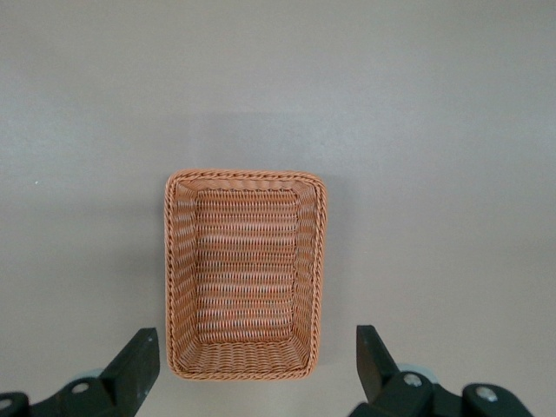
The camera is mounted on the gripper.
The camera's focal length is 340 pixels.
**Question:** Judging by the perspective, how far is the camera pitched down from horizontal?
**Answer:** 82 degrees

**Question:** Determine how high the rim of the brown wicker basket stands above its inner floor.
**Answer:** 5.7cm

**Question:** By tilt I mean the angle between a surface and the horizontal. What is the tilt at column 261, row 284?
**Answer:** 1 degree

